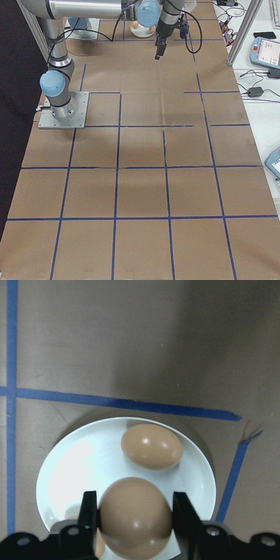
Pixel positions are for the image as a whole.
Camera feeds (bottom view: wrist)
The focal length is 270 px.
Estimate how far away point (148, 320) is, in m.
0.239
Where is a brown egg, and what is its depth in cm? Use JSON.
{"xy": [135, 516], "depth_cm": 13.3}
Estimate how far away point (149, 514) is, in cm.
13.4
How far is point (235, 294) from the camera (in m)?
0.230
